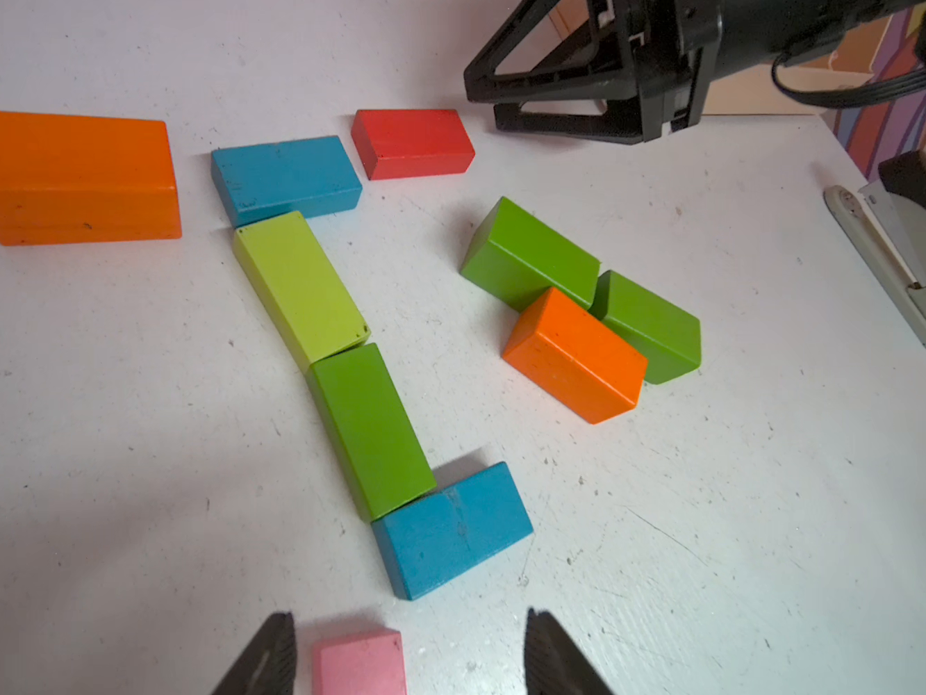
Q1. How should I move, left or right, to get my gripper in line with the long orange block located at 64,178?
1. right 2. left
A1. 2.

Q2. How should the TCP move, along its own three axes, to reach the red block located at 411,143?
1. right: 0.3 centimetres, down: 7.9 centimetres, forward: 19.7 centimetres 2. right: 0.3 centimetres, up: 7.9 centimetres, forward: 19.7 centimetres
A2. 2.

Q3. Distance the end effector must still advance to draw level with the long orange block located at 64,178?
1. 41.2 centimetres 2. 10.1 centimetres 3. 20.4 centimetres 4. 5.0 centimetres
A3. 2.

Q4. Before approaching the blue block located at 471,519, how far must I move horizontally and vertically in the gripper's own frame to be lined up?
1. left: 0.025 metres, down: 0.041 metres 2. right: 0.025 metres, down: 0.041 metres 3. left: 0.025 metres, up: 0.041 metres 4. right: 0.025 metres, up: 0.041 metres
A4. 2.

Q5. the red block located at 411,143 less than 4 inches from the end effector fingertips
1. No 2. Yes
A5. 1.

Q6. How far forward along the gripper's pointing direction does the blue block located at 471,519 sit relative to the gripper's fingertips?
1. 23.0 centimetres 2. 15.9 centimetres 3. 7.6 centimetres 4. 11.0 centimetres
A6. 3.

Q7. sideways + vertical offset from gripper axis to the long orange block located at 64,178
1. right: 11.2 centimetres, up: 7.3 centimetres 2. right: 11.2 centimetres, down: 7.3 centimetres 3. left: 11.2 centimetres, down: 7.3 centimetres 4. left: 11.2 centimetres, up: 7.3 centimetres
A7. 4.

